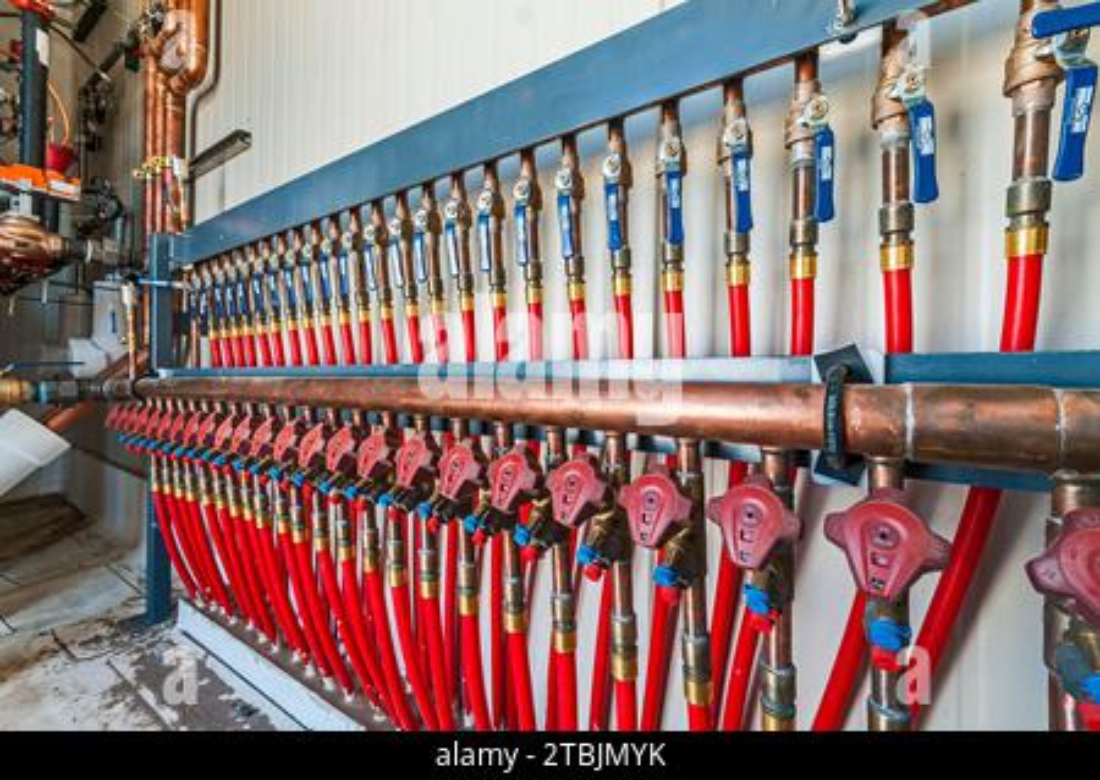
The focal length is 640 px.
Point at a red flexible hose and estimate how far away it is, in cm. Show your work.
Pixel: (981, 500)
Edge pixels: (917, 715), (1035, 255)
Apparent size = √((1035 - 917)² + (715 - 255)²) = 475 px
True size ≈ 35.3 cm
Depth = focal length · true size / apparent size = 640 · 35.3 / 475 = 47.6 cm
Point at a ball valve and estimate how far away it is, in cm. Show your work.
Pixel: (886, 546)
Edge pixels: (834, 514), (935, 570)
Apparent size = √((935 - 834)² + (570 - 514)²) = 115 px
True size ≈ 7.5 cm
Depth = focal length · true size / apparent size = 640 · 7.5 / 115 = 41.7 cm
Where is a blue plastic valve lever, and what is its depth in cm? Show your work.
Pixel: (920, 133)
Edge pixels: (910, 69), (930, 201)
Apparent size = √((930 - 910)² + (201 - 69)²) = 134 px
True size ≈ 9.5 cm
Depth = focal length · true size / apparent size = 640 · 9.5 / 134 = 45.4 cm
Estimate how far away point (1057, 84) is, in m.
0.411
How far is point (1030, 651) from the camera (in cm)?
50.3
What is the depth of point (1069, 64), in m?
0.397
